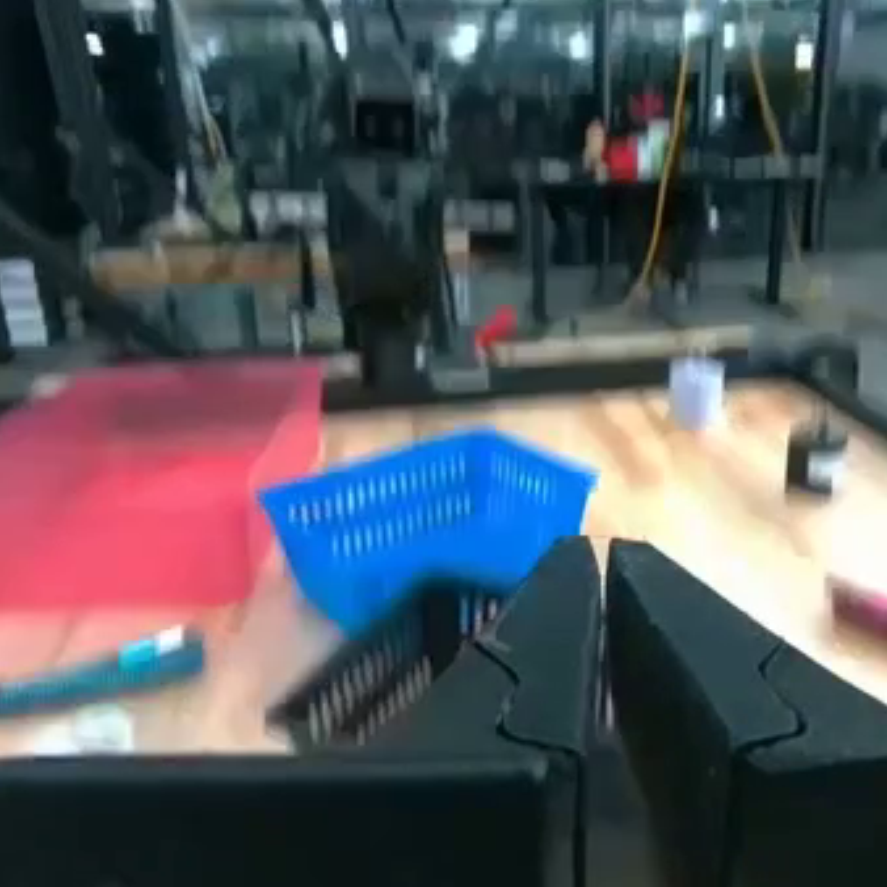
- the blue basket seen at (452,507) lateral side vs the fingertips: Left
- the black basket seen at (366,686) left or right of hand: Left
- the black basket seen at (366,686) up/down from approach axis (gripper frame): Down 0.147 m
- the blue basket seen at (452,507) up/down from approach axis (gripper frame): Down 0.174 m
